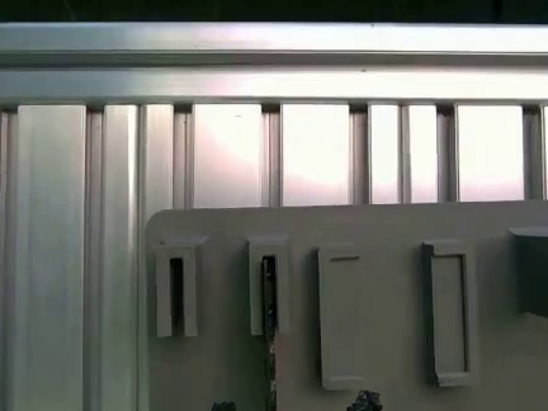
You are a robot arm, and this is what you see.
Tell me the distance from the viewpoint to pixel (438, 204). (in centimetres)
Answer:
22.4
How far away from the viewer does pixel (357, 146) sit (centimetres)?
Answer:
23.2
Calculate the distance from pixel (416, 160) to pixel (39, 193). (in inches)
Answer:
6.7
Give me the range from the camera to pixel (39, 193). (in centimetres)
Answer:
22.0
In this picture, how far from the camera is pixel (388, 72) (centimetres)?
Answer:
23.1
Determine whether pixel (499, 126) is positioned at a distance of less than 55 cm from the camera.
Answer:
Yes.
